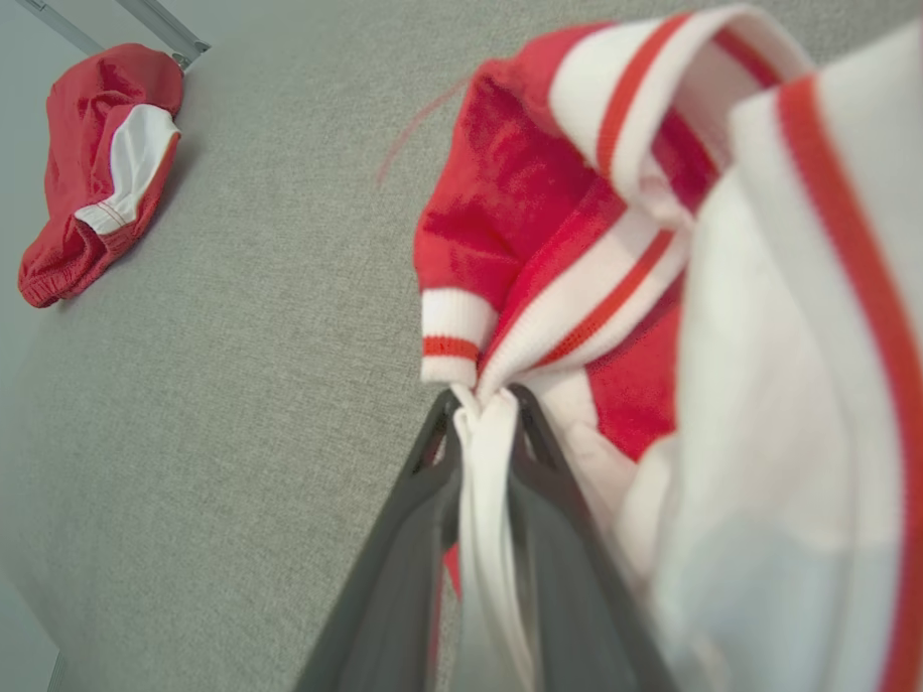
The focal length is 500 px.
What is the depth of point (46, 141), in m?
0.713
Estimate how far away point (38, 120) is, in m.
0.702
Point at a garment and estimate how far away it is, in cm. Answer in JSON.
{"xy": [119, 92], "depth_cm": 35.3}
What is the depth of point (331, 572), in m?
0.167
